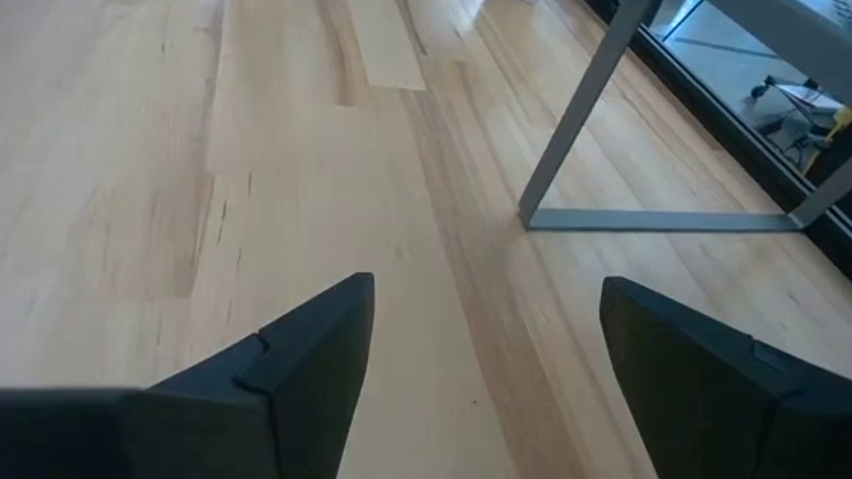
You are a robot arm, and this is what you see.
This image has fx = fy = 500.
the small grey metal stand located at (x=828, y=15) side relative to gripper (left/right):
right
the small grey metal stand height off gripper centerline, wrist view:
6 centimeters up
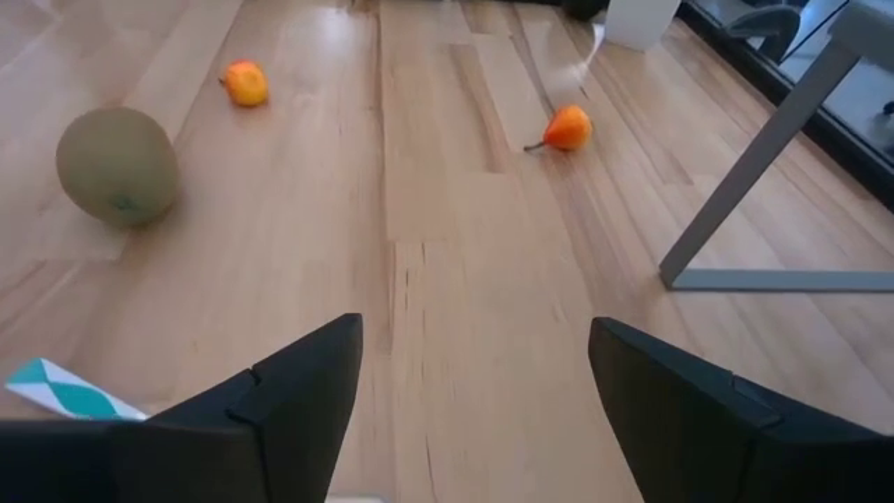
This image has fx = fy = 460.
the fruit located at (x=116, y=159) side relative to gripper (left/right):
left
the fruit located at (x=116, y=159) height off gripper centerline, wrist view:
2 centimeters up
